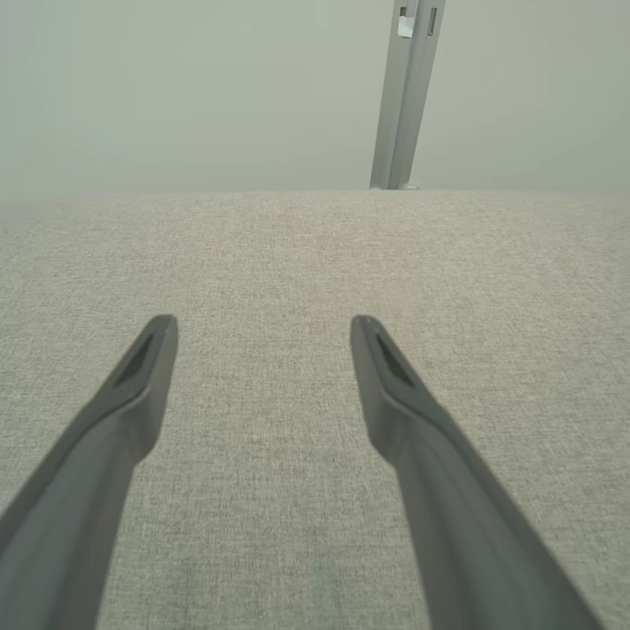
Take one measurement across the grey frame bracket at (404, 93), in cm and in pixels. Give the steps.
Physical span ~ 6.9 cm
Endpoints: (382, 90), (426, 96)
Span in pixels = sqrt((426 - 382)**2 + (96 - 90)**2) = 44 px
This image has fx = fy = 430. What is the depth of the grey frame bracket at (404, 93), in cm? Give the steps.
Distance from the camera = focal length * physical span / span in pixels = 430 * 6.9 / 44 = 67.4 cm
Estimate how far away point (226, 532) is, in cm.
16.4
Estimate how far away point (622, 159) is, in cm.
70.4
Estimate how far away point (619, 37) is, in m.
0.601
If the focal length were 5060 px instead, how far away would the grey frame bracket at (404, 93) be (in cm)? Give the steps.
Distance from the camera = focal length * physical span / span in pixels = 5060 * 6.9 / 44 = 793.5 cm
